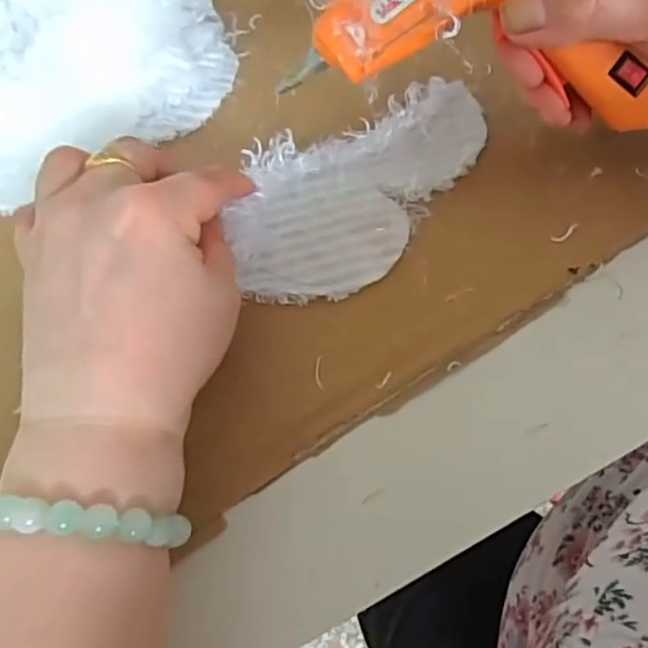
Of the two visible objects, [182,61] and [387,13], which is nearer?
[387,13]

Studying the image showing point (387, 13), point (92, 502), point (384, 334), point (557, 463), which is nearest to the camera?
point (92, 502)

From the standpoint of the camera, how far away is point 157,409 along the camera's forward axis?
217 millimetres

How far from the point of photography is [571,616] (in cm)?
19.2

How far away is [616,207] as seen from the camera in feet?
0.915

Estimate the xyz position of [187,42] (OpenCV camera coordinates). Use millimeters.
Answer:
(-66, -144, 331)

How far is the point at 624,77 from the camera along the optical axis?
0.227 meters

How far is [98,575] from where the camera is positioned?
0.653 feet

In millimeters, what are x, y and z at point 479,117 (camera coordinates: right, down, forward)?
(79, -103, 303)

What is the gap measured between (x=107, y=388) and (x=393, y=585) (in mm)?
129

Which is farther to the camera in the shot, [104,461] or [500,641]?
[500,641]

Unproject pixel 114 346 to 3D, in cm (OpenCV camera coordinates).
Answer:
(-6.4, 0.7, 21.5)

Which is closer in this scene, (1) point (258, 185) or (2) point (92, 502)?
(2) point (92, 502)

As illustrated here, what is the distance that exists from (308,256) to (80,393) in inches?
4.57

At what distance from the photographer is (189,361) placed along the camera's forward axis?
0.225 metres

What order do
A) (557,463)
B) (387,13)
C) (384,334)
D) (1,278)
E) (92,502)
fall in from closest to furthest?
(92,502)
(387,13)
(557,463)
(384,334)
(1,278)

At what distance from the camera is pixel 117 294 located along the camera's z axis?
0.219 meters

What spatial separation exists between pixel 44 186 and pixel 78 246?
40 mm

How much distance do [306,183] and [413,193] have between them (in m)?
0.052

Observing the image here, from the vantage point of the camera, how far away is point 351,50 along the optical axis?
0.762ft

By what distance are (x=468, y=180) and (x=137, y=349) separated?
0.541ft

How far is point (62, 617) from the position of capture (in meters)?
0.192

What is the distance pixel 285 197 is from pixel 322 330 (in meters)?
0.069
